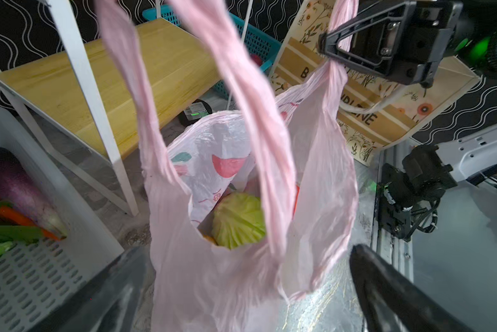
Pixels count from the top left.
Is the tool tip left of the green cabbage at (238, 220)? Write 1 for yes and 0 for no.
0
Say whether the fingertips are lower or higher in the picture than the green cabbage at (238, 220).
lower
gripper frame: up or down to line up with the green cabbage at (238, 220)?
down
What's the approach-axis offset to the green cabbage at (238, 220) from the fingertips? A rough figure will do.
7 in
